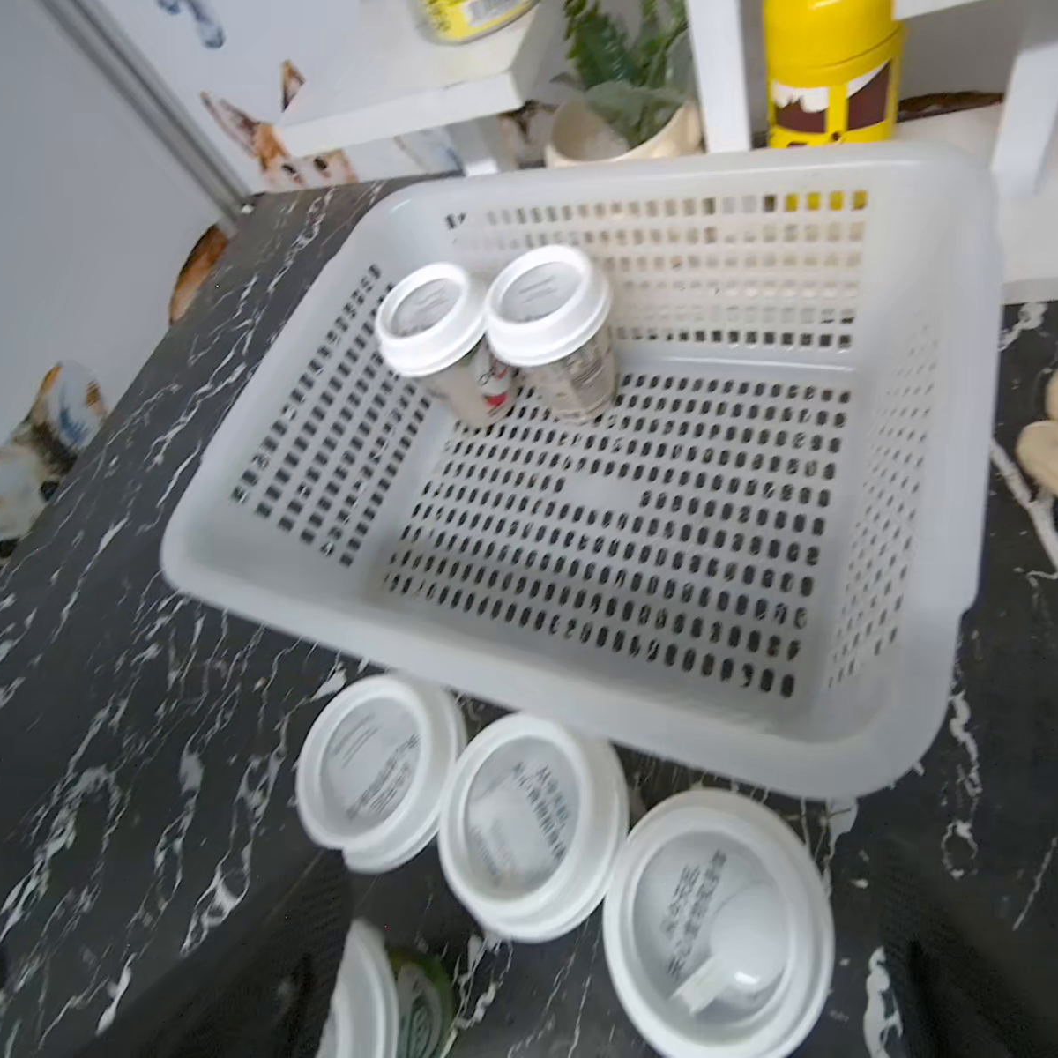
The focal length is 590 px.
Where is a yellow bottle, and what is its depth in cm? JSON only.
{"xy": [834, 41], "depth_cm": 30.2}
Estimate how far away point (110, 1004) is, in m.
0.30
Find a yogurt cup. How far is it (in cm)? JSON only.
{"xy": [435, 350], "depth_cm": 33.4}
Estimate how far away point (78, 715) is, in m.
0.40
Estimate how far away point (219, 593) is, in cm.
26.4
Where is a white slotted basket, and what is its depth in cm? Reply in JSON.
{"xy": [693, 575], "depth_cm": 31.2}
